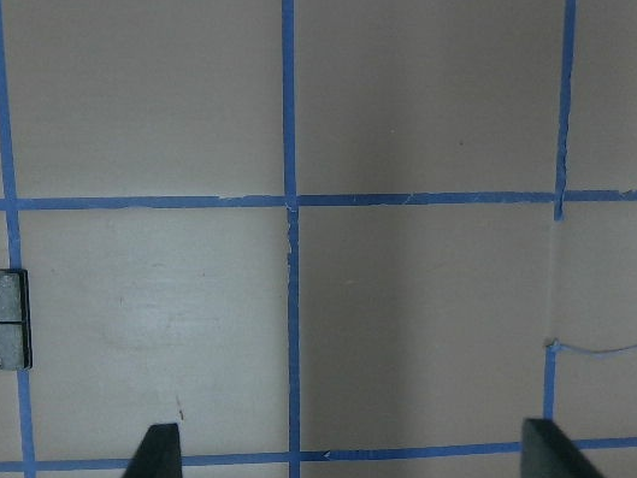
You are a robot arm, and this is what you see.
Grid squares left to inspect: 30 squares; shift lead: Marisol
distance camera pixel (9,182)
~46.7 cm.
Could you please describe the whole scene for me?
A pale greyish surface is marked with a grid of blue lines that look like tape. A dark grey object in two sections sits at the left edge, and two dark gripper tips show at the bottom. The rest of the surface is mostly bare.
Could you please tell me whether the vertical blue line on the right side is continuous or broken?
It is broken, with a gap partway down.
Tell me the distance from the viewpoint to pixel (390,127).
~48.7 cm.
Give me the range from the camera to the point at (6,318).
~47.5 cm.
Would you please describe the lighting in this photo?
Dim and uneven, with soft shadows.
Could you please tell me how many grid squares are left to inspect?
There are 30 squares left to inspect.
